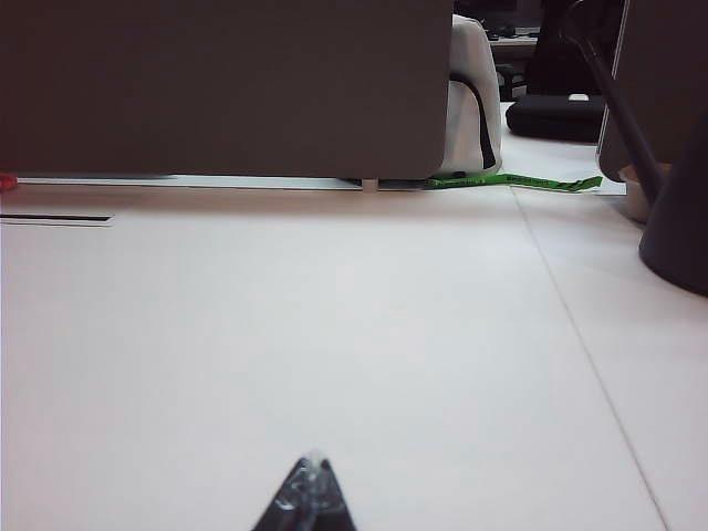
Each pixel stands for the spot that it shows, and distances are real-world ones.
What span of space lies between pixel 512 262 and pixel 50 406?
1.381 ft

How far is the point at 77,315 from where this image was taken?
445 mm

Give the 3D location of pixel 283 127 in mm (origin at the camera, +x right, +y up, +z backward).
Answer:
(-106, 188, -696)

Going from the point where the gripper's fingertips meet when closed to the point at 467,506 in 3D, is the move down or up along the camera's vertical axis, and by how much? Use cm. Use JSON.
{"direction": "down", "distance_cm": 9.1}

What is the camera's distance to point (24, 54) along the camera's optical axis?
679 millimetres

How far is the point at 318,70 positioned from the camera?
0.656 meters

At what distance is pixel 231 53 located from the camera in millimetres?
655

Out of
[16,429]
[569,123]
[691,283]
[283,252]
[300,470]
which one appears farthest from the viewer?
[569,123]

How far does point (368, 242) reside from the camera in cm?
57.4

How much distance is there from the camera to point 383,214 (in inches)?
25.80

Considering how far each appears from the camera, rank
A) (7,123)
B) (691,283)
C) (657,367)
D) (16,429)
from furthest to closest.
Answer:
1. (7,123)
2. (691,283)
3. (657,367)
4. (16,429)

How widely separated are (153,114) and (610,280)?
0.614 m

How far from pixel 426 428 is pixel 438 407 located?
0.021 m

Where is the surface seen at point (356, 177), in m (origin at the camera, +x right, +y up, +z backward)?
(-0.005, 0.124, -0.723)

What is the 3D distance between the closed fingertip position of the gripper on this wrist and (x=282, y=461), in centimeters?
22.0

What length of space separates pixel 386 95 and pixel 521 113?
475 mm

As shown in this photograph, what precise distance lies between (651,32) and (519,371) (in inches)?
19.28

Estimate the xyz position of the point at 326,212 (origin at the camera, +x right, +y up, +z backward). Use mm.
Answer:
(-44, 67, -659)

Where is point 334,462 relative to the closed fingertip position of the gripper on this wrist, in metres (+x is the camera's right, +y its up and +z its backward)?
(-0.006, -0.080, -0.201)

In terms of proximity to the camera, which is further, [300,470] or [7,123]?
[7,123]

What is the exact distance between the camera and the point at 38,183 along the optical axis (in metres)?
0.797

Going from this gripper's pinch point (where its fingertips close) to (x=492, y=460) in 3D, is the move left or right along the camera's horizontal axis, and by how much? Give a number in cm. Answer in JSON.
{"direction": "right", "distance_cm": 8.6}

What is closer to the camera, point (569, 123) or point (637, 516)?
point (637, 516)

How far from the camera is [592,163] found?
2.768 ft

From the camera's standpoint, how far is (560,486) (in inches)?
10.96

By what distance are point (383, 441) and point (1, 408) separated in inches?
10.18

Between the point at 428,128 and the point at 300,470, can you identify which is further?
the point at 428,128
